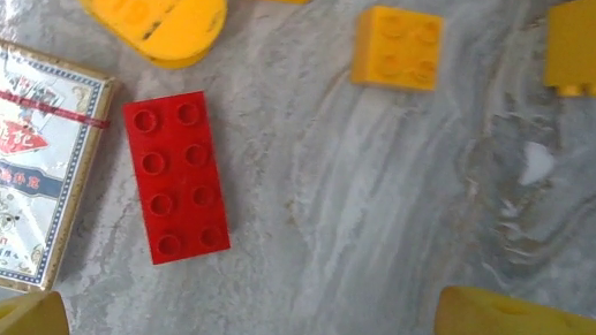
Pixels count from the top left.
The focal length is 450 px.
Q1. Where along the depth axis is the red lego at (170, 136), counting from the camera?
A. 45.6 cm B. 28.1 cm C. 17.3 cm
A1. C

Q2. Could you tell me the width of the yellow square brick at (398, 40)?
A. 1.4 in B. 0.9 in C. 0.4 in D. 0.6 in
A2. A

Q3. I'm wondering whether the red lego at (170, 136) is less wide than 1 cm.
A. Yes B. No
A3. B

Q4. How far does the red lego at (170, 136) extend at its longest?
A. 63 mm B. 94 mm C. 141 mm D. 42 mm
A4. A

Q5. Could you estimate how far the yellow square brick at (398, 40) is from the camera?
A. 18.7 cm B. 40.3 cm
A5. A

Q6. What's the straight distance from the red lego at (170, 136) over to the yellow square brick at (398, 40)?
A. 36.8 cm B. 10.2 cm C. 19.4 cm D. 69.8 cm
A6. B

